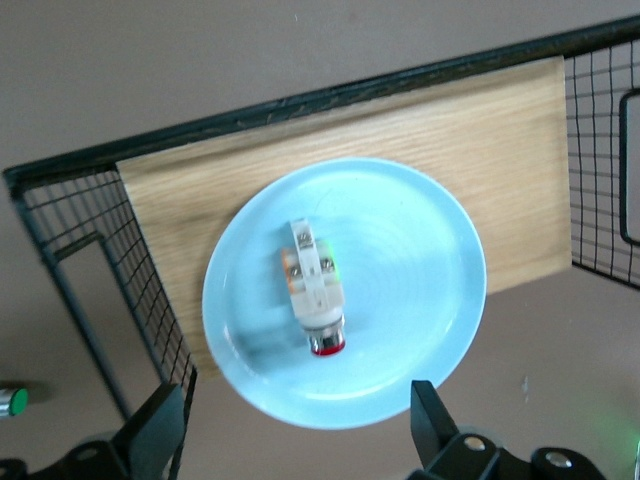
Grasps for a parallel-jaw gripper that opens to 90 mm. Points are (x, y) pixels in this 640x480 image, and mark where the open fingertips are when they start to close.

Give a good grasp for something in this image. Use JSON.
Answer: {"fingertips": [[270, 296], [350, 276]]}

